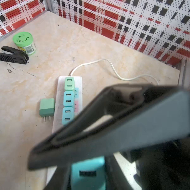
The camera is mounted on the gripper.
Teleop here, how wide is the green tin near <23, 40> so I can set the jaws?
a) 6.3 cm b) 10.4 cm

a) 6.3 cm

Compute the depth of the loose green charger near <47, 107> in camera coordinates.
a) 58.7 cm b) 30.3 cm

b) 30.3 cm

